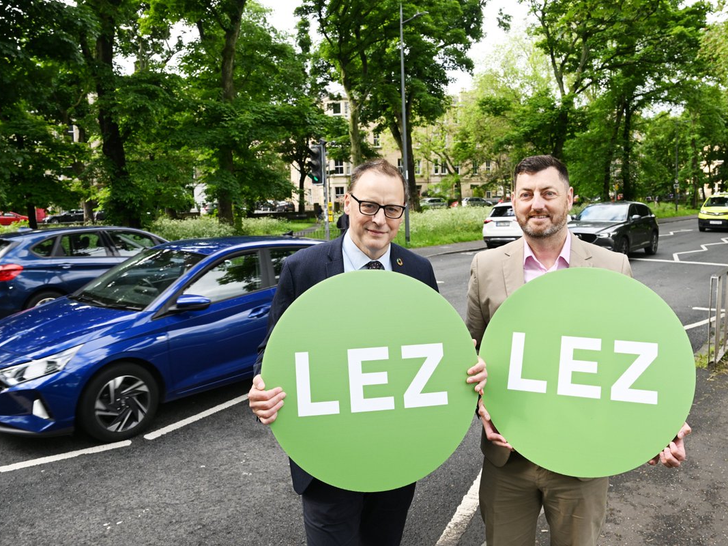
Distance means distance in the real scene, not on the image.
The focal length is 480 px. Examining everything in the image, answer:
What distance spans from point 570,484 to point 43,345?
12.8 ft

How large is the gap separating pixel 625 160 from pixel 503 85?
1146 centimetres

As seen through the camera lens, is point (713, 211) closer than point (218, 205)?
No

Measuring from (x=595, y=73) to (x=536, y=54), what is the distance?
9613 mm

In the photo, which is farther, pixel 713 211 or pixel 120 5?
pixel 713 211

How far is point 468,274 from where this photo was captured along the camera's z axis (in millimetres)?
12751

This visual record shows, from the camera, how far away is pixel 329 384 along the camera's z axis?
1597 millimetres

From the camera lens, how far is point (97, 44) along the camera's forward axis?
14.8 metres

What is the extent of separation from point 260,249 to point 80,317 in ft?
5.83

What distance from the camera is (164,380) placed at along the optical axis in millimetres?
4371

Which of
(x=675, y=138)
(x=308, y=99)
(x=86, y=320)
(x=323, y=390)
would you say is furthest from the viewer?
(x=675, y=138)

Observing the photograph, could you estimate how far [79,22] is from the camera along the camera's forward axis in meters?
11.5

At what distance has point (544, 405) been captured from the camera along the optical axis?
161cm

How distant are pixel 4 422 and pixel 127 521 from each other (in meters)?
1.51

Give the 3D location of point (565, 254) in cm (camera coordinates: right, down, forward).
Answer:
(80, -7, 190)

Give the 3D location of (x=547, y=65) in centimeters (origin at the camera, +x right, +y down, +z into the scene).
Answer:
(1371, -1544, 3564)

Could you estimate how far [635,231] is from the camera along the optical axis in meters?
14.1

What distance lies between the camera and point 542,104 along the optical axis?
1097 inches

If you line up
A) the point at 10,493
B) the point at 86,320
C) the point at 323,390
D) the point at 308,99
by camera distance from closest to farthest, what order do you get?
the point at 323,390 < the point at 10,493 < the point at 86,320 < the point at 308,99

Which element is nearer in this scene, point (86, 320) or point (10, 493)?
point (10, 493)

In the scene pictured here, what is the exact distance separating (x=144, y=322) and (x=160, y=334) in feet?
0.56

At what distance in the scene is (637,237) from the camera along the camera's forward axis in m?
14.3

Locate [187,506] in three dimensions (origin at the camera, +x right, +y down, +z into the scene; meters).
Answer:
(-1.14, 1.52, 3.17)
